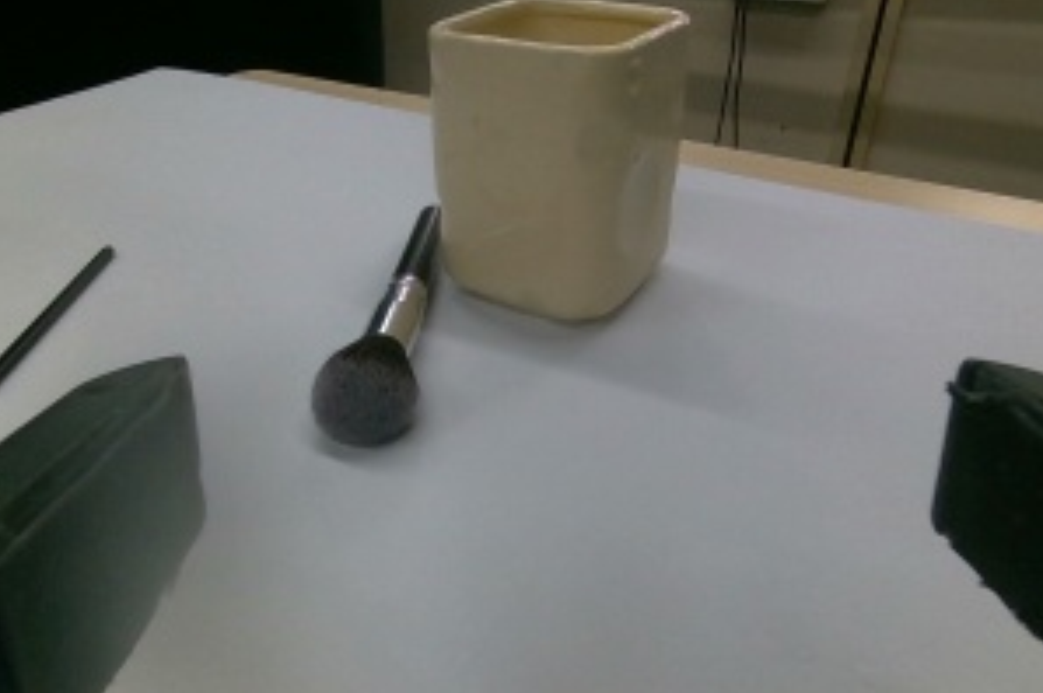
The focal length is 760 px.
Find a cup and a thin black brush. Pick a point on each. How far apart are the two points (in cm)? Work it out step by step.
Cup: at (554, 68), depth ~ 24.9 cm
Thin black brush: at (365, 390), depth ~ 24.1 cm
Gap in the image plane ~ 12.1 cm
Depth gap = 24.9 - 24.1 = 0.8 cm
Total distance = sqrt(gap in the image plane**2 + depth gap**2) = sqrt(12.1**2 + 0.8**2) = 12.1 cm
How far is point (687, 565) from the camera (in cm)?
20.6
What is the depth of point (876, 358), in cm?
28.4
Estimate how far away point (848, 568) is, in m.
0.20
